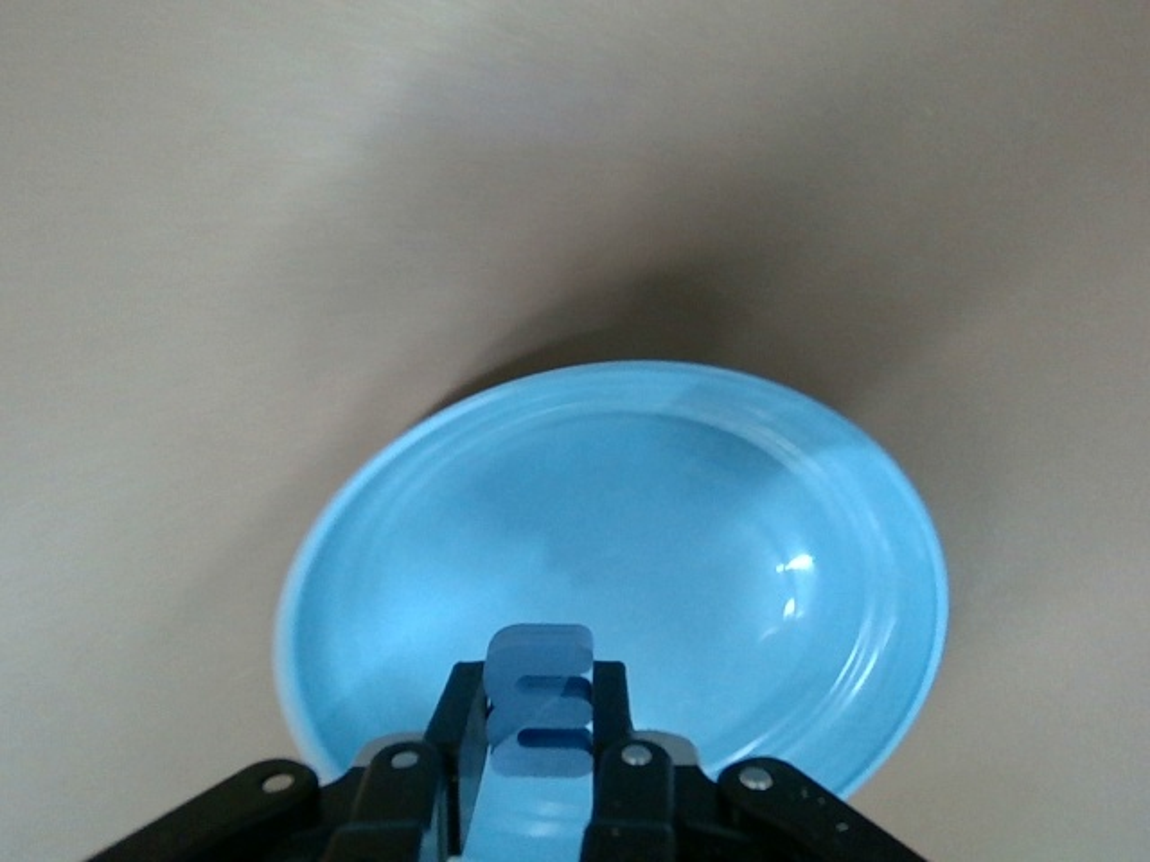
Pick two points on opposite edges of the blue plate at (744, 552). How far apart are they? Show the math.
Actual size: about 18.2 cm
Edge pixels: (294, 562), (945, 585)
Size in the image = sqrt((945 - 294)^2 + (585 - 562)^2) = 651 px
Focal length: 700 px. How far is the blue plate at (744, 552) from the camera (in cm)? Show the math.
Depth = focal length * actual size / size in the image = 700 * 18.2 / 651 = 19.6 cm
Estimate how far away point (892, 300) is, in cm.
19.4
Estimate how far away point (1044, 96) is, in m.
0.176
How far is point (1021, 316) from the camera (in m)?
0.199
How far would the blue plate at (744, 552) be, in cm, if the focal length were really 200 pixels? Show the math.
Depth = focal length * actual size / size in the image = 200 * 18.2 / 651 = 5.6 cm
